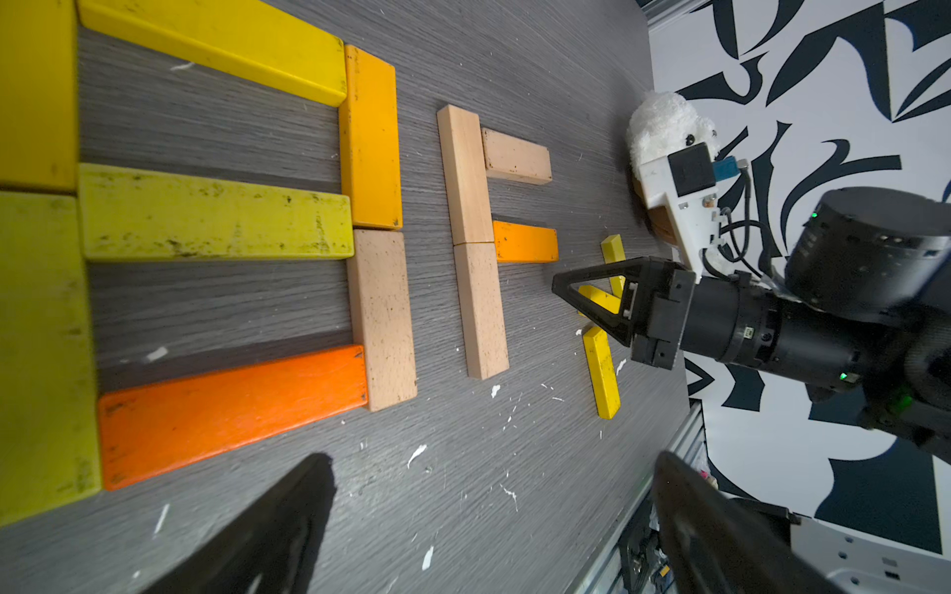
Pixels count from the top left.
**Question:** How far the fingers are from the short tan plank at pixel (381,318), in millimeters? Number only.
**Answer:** 105

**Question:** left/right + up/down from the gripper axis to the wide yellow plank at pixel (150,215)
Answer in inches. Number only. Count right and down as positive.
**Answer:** [-4.7, -2.2]

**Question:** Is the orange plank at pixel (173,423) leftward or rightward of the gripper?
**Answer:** left

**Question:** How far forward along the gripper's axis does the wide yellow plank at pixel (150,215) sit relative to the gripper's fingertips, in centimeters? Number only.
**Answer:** 5.4

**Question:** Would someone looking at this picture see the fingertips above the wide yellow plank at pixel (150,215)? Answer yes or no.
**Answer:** No

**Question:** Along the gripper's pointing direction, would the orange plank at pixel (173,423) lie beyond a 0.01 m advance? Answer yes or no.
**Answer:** Yes

